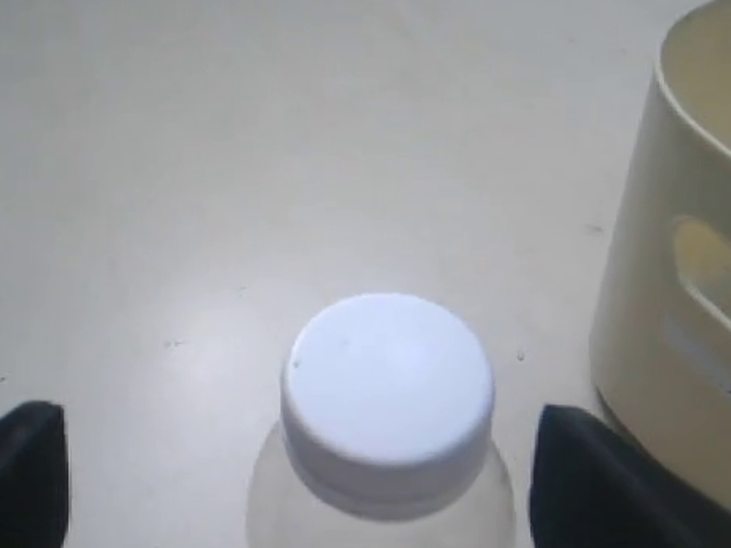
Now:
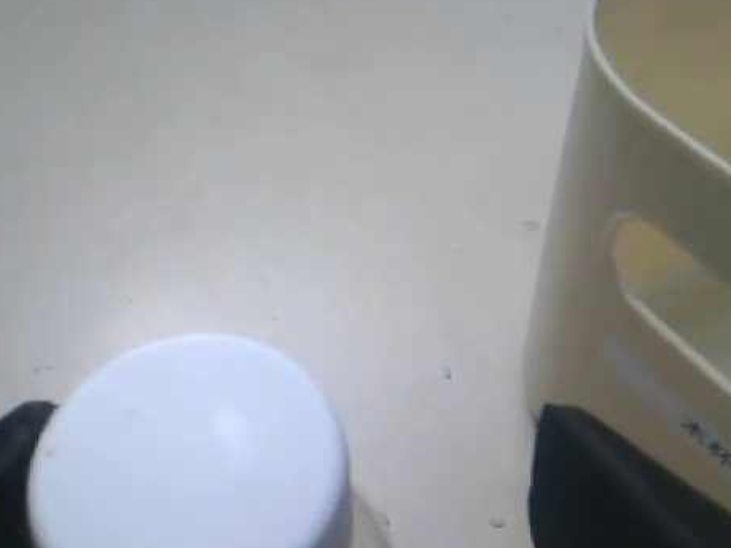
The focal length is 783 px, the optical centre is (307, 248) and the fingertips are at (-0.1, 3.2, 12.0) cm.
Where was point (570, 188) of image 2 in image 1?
[638, 195]
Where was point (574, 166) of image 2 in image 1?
[640, 176]
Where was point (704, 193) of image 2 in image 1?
out of view
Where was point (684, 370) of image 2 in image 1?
out of view
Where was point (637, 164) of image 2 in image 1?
[695, 176]
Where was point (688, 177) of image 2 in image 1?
out of view
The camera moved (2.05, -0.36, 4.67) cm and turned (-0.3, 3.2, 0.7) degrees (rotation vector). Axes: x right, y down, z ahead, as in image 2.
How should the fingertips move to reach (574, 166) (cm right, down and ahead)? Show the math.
In image 1: (640, 176)
Lens distortion: small
Without the rotation = (640, 176) rotated by (0.3, -3.2, -0.7) degrees = (589, 170)
Disparity in x = 589 - 574 = 15 px
Pixels from centre = 589 - 307 = 282 px
Depth = (focal length · move right - pixels from centre · move ahead) / disparity = (783 · 2.05 - 282 · 4.67) / 15 = (1605.15 - 1316.94) / 15 = 288.21 / 15 = 19.2 cm
Right of the camera = (x - centre x) · depth / focal length = (574 - 307) · 19.2 / 783 = 6.5 cm
Down from the camera = (y - centre y) · depth / focal length = (166 - 248) · 19.2 / 783 = -2.0 cm
Offset = (right, down, depth) - fingertips = (6.5, -2.0, 19.2) - (-0.1, 3.2, 12.0) = (6.6, -5.2, 7.2) cm
If I closed now, would that point be between the fingertips? no
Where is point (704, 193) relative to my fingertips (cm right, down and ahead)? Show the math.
In image 1: out of view, so can't triangulate
Depth by eye ≈ 15.8 cm
Right of the camera = (x - centre x) · depth / focal length = (704 - 307) · 15.8 / 783 = 8.0 cm
Down from the camera = (y - centre y) · depth / focal length = (193 - 248) · 15.8 / 783 = -1.1 cm
Offset = (right, down, depth) - fingertips = (8.0, -1.1, 15.8) - (-0.1, 3.2, 12.0) = (8.1, -4.3, 3.8) cm
If I closed now, would that point be between the fingertips? no
